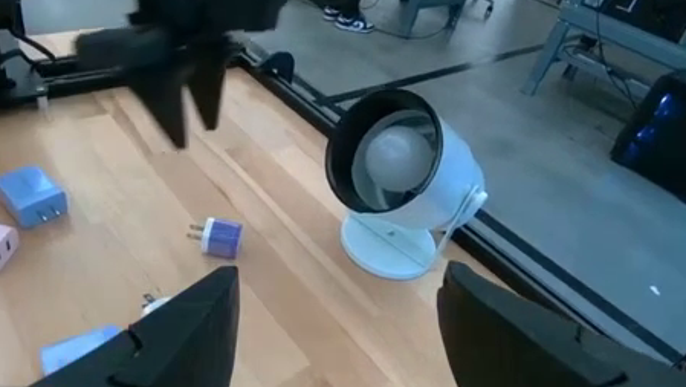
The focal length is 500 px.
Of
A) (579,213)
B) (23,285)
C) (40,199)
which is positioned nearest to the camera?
(23,285)

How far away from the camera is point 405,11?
11.610 ft

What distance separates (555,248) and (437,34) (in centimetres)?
220.3

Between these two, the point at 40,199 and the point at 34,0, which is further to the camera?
the point at 34,0

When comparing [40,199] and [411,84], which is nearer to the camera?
[40,199]

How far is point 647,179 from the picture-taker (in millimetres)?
2704

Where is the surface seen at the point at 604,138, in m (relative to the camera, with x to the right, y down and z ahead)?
(1.490, -0.314, 2.993)

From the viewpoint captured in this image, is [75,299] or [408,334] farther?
[408,334]

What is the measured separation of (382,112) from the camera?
0.459m

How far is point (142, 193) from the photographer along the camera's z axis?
522 mm

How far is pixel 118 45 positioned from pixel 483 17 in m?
4.432

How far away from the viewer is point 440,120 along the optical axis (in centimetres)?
40.5

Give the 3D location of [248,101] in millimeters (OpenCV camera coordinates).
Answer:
(-140, -134, 720)

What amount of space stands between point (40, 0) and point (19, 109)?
9.012 feet

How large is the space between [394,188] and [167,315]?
1.227ft

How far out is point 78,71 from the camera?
661 millimetres

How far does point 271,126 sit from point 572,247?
178.1 cm

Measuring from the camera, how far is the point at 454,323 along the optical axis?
0.098 m

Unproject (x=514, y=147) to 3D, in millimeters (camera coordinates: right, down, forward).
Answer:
(879, -237, 2671)

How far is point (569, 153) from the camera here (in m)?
2.742

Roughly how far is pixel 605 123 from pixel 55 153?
327.7cm

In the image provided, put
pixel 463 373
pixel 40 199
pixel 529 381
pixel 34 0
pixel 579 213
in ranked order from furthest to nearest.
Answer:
pixel 34 0 → pixel 579 213 → pixel 40 199 → pixel 463 373 → pixel 529 381

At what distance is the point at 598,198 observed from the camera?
8.056 feet
